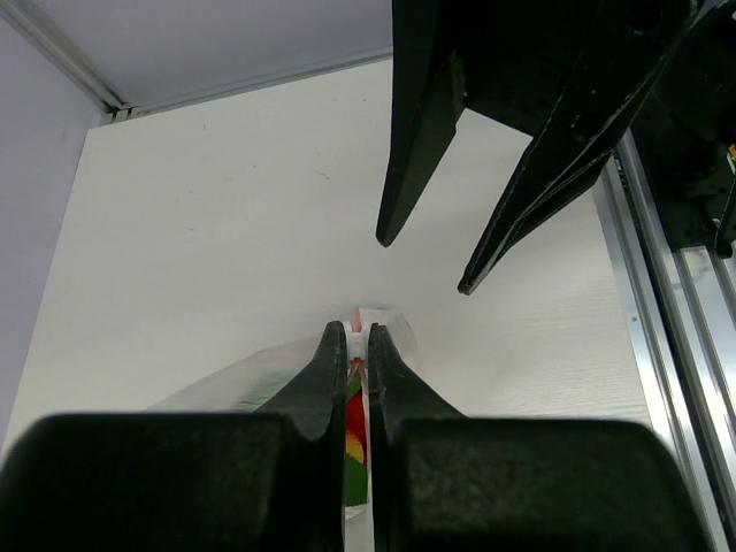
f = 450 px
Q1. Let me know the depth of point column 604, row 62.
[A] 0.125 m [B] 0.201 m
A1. A

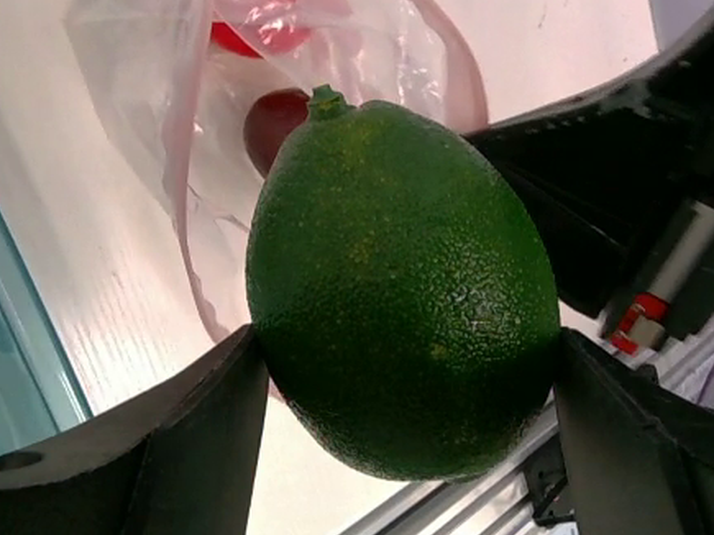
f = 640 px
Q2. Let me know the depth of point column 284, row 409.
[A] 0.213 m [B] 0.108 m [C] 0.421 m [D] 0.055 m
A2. C

